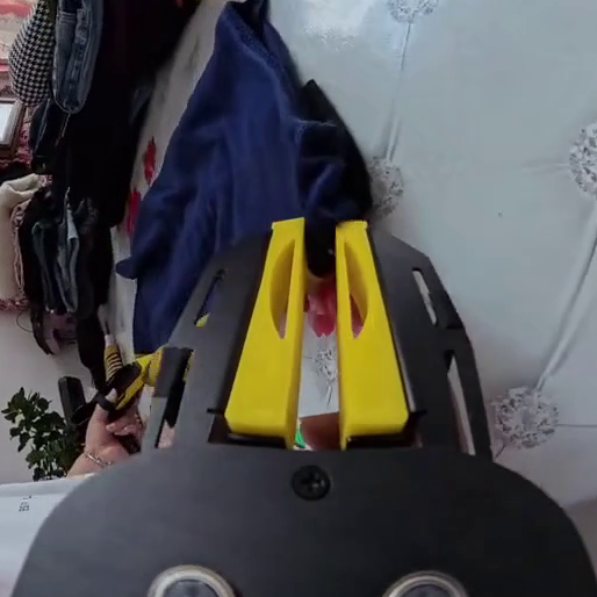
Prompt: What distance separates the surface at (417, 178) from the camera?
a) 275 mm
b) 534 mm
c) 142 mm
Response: c

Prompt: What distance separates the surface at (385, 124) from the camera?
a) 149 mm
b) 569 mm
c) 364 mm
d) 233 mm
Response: a

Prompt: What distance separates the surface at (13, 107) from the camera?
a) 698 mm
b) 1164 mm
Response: b

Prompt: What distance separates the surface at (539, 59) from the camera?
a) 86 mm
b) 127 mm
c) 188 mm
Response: a

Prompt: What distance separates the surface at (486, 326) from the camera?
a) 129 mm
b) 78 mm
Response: a

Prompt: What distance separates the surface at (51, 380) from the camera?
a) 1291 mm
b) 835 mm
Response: a

